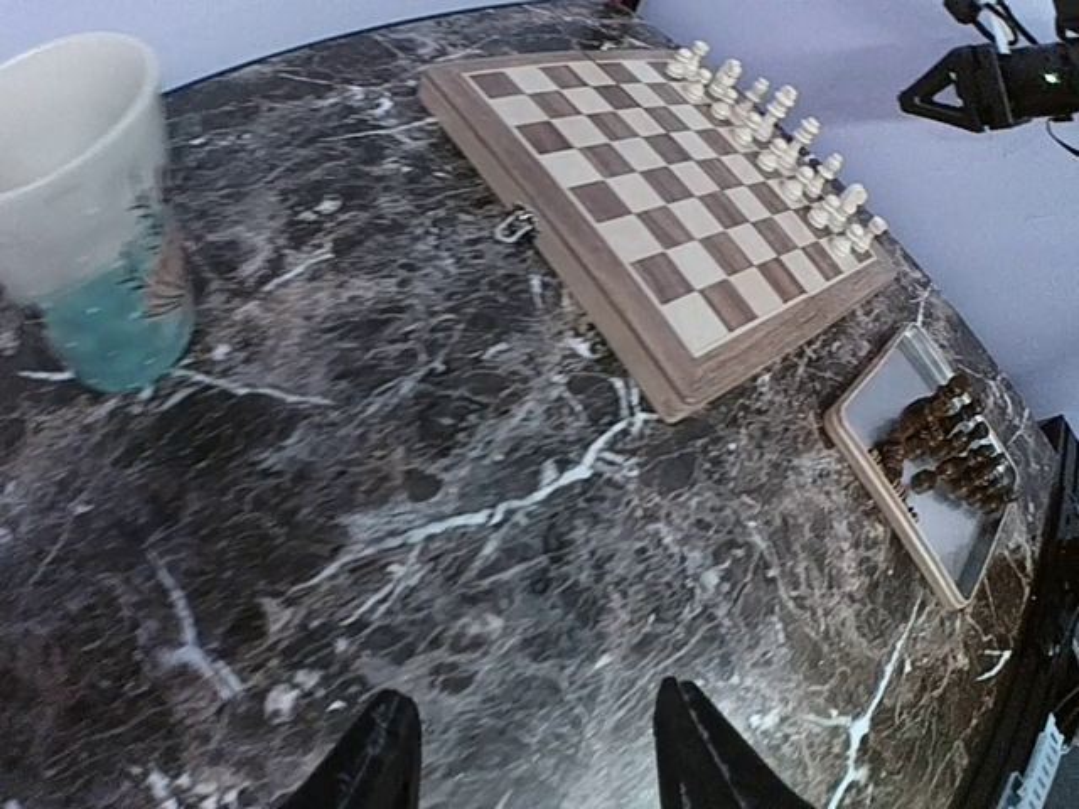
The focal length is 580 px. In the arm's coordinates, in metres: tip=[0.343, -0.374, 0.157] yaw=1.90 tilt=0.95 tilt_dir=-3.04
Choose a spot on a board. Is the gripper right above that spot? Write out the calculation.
Board: pixel (626, 186)
Spot straight below the gripper: (436, 701)
Error right in the image ≈ 0.095 m
Error up in the image ≈ 0.285 m
Image right, in the arm's axes = (cos(yaw), sin(yaw)) = (cos(1.90), sin(1.90)) = (-0.323, 0.946)
Image up, in the arm's axes = (-sin(yaw), cos(yaw)) = (-0.946, -0.323)
Move = error right × image right + error up × image up = 0.095 × (-0.323, 0.946) + 0.285 × (-0.946, -0.323) = (-0.300, -0.002) m
New position = tip + move = (0.343, -0.374) + (-0.300, -0.002) = (0.043, -0.376) m
Distance to move = √((-0.300)² + (-0.002)²) = 0.300 m
Lined up (within 0.02 m)? 0.300 ≥ 0.02, so no
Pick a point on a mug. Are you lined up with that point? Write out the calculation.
Mug: pixel (95, 203)
Spot straight below the gripper: (436, 701)
Error right in the image ≈ -0.137 m
Error up in the image ≈ 0.129 m
Image right, in the arm's axes = (cos(yaw), sin(yaw)) = (cos(1.90), sin(1.90)) = (-0.323, 0.946)
Image up, in the arm's axes = (-sin(yaw), cos(yaw)) = (-0.946, -0.323)
Move = error right × image right + error up × image up = -0.137 × (-0.323, 0.946) + 0.129 × (-0.946, -0.323) = (-0.078, -0.171) m
New position = tip + move = (0.343, -0.374) + (-0.078, -0.171) = (0.265, -0.545) m
Distance to move = √((-0.078)² + (-0.171)²) = 0.188 m
Lined up (within 0.02 m)? 0.188 ≥ 0.02, so no
